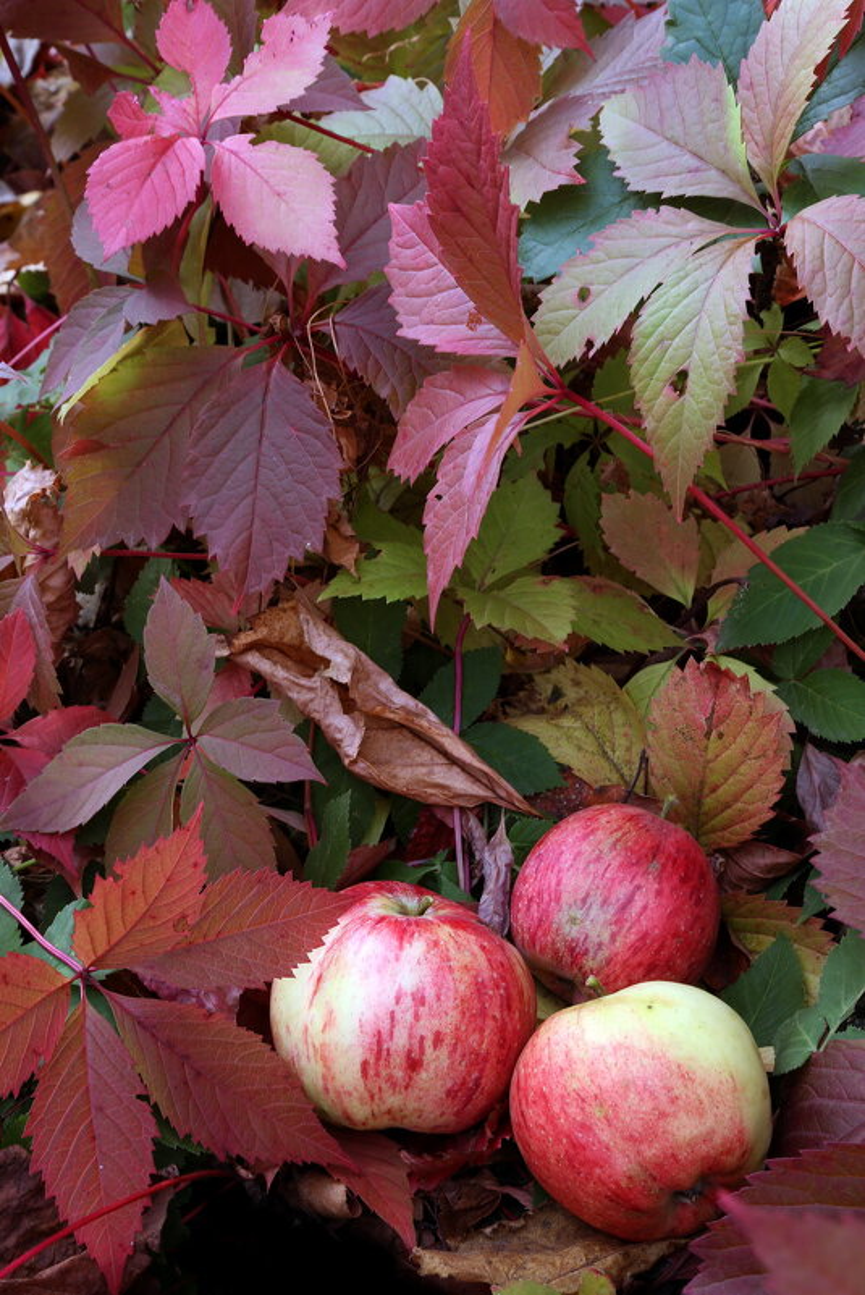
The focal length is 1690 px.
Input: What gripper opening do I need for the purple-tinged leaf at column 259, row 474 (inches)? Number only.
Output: 2
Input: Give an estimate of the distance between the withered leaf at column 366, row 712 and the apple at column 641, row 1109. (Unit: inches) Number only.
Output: 7
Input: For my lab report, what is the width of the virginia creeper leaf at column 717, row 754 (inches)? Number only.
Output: 2
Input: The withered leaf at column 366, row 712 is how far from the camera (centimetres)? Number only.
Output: 56
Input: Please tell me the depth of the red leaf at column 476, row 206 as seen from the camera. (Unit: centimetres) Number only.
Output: 45
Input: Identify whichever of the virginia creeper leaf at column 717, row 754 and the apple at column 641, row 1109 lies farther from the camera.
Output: virginia creeper leaf
